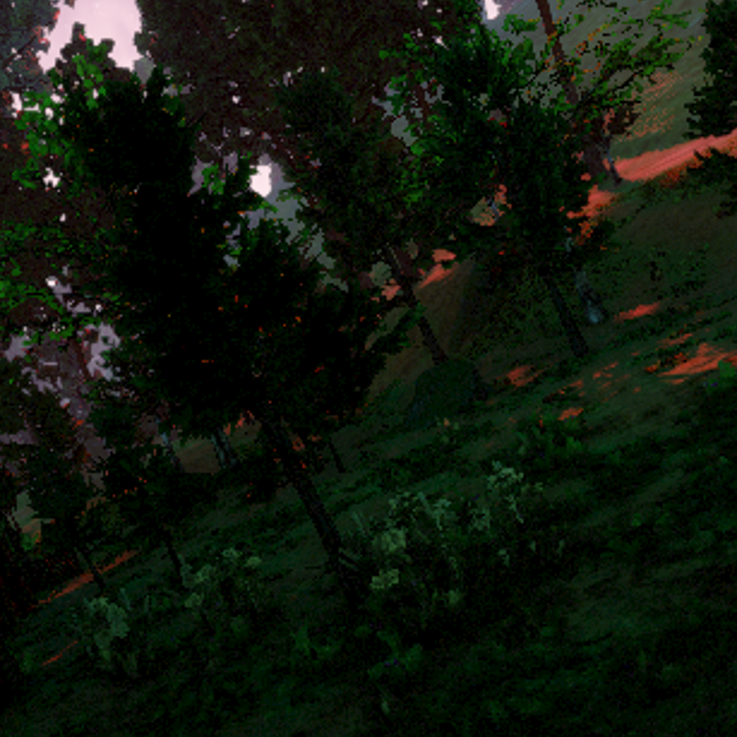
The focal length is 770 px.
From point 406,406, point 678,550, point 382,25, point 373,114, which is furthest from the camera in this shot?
point 373,114

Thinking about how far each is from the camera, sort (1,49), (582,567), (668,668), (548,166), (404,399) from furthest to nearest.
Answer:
(1,49)
(404,399)
(548,166)
(582,567)
(668,668)

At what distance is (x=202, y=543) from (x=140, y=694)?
10.4 m

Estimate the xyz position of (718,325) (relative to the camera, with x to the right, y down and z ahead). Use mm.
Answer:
(7154, -732, 16560)

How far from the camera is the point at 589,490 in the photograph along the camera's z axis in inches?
349

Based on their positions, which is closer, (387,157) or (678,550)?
(678,550)

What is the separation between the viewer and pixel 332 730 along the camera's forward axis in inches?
219

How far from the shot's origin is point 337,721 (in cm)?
569

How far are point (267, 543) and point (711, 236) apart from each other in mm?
20659

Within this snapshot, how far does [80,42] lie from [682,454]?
208ft

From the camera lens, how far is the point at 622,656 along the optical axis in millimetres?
4771

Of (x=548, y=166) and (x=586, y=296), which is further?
(x=586, y=296)

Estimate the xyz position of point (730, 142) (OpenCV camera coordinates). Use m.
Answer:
(14.89, -8.95, 34.59)

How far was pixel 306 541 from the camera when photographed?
13617 mm

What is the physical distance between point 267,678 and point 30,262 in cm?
5687

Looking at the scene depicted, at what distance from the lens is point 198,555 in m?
17.1

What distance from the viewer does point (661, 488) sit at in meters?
7.90

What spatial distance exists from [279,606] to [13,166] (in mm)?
57404

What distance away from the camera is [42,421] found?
3971 cm

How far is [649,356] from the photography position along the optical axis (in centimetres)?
1648

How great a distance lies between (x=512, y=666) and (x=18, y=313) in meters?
58.9

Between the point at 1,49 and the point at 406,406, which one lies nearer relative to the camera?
the point at 406,406

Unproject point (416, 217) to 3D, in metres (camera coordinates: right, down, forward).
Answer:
(1.93, -6.11, 34.18)
